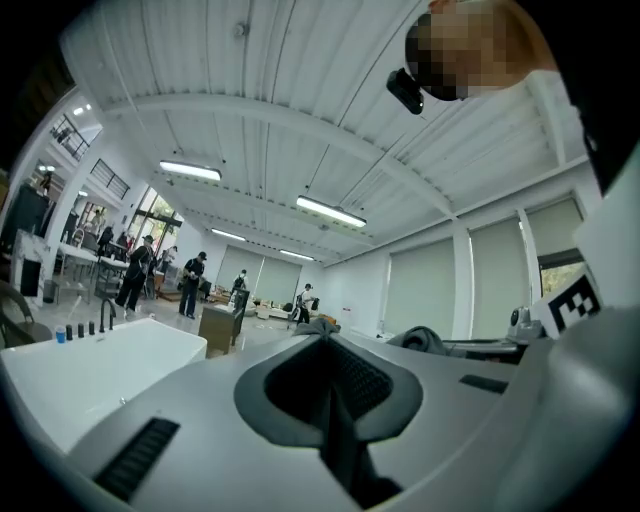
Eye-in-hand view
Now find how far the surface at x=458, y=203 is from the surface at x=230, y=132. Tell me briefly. roughly 3.30 metres
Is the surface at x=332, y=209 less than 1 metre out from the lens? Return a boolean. False
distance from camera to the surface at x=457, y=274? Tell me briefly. Roughly 1.79 metres.
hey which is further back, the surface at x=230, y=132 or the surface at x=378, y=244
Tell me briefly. Looks like the surface at x=378, y=244.
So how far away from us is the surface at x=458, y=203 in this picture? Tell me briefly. Maybe 1.73 metres.
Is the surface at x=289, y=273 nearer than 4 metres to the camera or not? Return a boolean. False
